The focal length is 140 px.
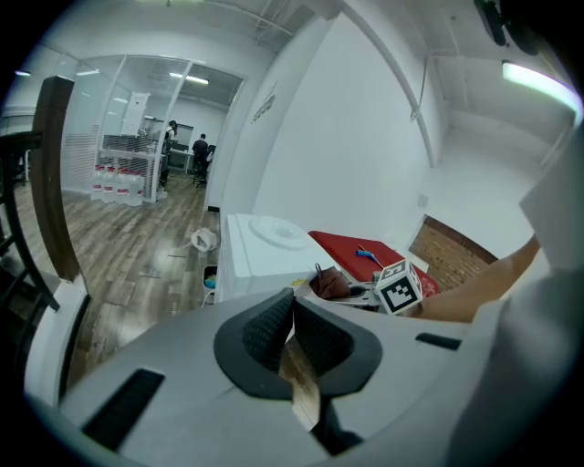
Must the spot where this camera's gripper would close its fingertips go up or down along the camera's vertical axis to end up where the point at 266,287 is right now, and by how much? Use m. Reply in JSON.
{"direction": "down", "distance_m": 0.064}

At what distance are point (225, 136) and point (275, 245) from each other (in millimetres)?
2306

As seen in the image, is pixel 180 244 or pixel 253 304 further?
pixel 180 244

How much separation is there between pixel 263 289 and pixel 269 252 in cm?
8.3

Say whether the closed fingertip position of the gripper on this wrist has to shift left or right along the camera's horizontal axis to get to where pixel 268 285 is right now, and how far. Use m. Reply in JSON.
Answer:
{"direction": "left", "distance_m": 0.056}

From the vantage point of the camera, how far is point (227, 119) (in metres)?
1.704

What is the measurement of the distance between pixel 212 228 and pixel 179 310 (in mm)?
1282

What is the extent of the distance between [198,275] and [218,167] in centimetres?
172.3

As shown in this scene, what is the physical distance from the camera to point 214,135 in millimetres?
3826

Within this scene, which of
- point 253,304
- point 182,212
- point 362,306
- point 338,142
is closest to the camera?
point 253,304

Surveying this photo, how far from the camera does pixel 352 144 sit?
701 mm

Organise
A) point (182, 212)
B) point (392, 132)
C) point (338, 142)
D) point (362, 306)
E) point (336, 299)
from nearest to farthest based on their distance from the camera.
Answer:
point (362, 306), point (336, 299), point (338, 142), point (392, 132), point (182, 212)

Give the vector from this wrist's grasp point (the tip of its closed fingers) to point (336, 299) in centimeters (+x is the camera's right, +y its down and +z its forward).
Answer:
(8.9, 9.9, 16.8)

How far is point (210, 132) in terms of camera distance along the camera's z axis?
3731 mm

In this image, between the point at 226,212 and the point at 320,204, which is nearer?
the point at 320,204

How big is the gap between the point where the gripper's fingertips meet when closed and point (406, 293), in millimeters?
205

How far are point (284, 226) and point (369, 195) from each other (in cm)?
88.0

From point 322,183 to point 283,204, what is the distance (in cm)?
25.6

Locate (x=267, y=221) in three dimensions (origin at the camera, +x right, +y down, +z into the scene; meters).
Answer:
(-0.076, -0.029, 0.423)

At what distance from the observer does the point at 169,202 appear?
1942mm

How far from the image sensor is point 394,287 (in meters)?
0.192

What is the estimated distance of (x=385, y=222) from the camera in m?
1.345

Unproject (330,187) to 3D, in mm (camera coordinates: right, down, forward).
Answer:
(227, -255, 781)

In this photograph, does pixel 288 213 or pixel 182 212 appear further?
pixel 182 212

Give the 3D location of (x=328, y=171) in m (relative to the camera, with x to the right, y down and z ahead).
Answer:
(0.203, -0.327, 0.722)

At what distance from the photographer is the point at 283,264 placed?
289 millimetres

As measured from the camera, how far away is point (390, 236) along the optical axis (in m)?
1.607
